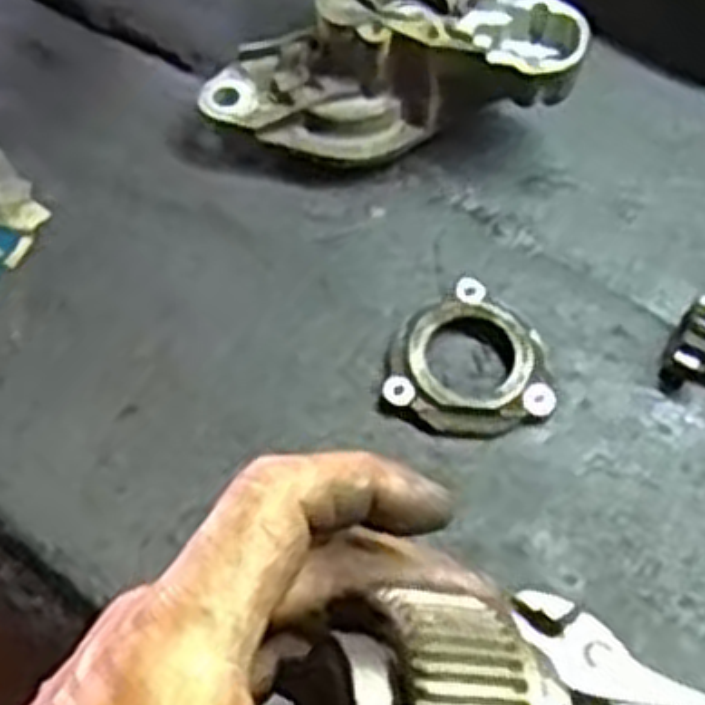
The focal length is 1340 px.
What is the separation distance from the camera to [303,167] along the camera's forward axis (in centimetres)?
73.8

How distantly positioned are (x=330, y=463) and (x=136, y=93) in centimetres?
49.9

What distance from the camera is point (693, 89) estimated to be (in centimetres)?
76.4

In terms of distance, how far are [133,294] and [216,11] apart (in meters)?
0.20

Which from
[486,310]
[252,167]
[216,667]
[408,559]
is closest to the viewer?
[216,667]

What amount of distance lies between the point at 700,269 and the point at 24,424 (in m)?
0.35

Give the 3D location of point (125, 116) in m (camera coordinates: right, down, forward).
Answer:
(-0.131, -0.136, 0.761)

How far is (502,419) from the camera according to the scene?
2.126ft

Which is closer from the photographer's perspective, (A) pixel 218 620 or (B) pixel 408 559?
(A) pixel 218 620

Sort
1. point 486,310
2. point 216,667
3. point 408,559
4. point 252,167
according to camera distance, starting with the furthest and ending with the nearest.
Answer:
1. point 252,167
2. point 486,310
3. point 408,559
4. point 216,667

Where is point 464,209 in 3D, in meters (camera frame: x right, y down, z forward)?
(0.060, -0.077, 0.716)

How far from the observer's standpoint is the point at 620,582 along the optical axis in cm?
61.7

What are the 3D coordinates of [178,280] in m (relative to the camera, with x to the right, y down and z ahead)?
(-0.092, -0.038, 0.702)

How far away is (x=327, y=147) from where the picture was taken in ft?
2.33

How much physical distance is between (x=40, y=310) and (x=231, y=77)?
0.16m

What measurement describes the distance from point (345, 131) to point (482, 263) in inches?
3.95

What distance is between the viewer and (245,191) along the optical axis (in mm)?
731

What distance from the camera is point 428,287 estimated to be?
2.275 ft

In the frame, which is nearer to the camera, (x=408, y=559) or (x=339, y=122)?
(x=408, y=559)

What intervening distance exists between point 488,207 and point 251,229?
128 mm

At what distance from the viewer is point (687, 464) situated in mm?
649

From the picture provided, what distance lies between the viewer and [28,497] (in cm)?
63.8

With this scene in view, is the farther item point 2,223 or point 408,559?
point 2,223
